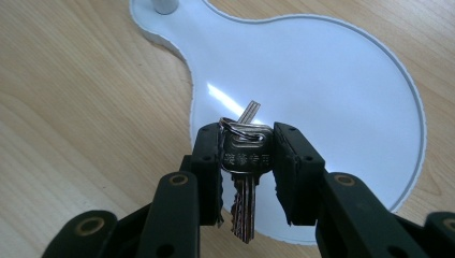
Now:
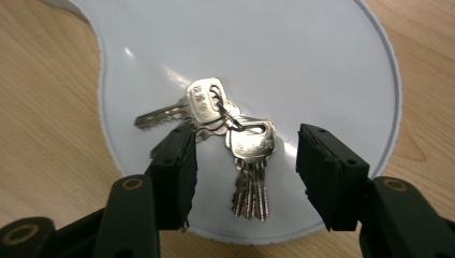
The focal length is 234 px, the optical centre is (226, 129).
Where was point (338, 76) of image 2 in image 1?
[375, 121]
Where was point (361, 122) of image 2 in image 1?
[390, 159]
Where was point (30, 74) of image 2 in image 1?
[132, 94]
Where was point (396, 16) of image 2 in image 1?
[427, 74]
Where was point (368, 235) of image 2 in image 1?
on the gripper
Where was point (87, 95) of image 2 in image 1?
[175, 115]
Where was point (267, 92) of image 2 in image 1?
[318, 129]
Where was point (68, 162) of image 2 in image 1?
[157, 166]
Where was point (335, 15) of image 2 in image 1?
[377, 72]
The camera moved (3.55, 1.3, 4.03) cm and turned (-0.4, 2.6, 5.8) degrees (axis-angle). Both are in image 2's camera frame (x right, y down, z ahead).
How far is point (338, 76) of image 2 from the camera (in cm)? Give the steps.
Same point in image 1: (375, 121)
Lens distortion: small
Corrected for the turn = (375, 121) rotated by (0.4, -2.6, -5.8) degrees = (359, 106)
Disparity in y = 106 - 76 = 30 px
Pixels from centre = 106 - 129 = -23 px
Depth = (focal length * move down - pixels from centre * move ahead) / disparity = (234 * 1.3 - (-23) * 4.03) / 30 = (304.2 - (-92.69)) / 30 = 396.89 / 30 = 13.2 cm
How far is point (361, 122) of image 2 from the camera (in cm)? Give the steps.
Same point in image 1: (390, 159)
Lens distortion: small
Corrected for the turn = (390, 159) rotated by (0.4, -2.6, -5.8) degrees = (377, 141)
Disparity in y = 141 - 122 = 19 px
Pixels from centre = 141 - 129 = 12 px
Depth = (focal length * move down - pixels from centre * move ahead) / disparity = (234 * 1.3 - 12 * 4.03) / 19 = (304.2 - 48.36) / 19 = 255.84 / 19 = 13.5 cm
